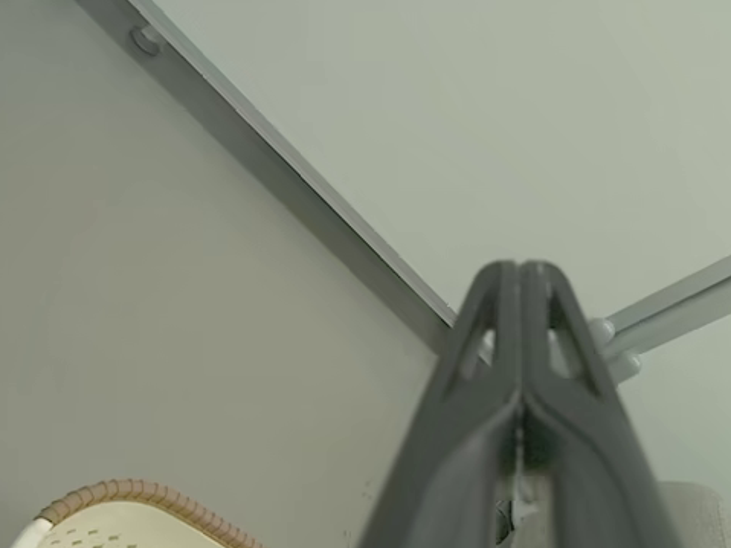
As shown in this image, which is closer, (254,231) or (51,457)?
(51,457)

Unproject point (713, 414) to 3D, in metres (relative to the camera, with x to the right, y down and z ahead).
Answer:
(0.478, 0.196, 0.972)

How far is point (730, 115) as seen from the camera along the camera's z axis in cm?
72.3

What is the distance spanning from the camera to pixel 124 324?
27.30 inches

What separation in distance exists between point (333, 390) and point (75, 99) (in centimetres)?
39.1

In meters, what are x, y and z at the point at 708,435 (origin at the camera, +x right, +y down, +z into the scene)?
(0.482, 0.230, 0.995)

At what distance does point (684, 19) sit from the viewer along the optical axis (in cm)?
67.7

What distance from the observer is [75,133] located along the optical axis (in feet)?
2.462

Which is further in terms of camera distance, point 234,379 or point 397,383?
point 397,383

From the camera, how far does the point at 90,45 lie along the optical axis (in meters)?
0.816

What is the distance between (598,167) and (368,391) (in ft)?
1.208

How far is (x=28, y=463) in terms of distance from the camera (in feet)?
1.910

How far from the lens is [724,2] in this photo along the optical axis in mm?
660

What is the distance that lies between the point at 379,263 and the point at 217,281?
0.926ft

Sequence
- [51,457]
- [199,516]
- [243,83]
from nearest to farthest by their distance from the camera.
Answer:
[199,516], [51,457], [243,83]

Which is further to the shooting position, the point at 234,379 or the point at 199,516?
the point at 234,379

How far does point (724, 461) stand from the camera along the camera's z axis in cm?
102.2

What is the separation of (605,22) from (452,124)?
0.192 meters

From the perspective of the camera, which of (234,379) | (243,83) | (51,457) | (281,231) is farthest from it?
(281,231)

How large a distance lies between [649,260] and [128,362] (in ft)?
1.866

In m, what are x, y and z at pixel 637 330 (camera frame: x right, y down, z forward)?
(0.346, 0.073, 0.915)

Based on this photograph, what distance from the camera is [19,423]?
1.933ft

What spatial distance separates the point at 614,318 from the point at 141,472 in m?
0.567
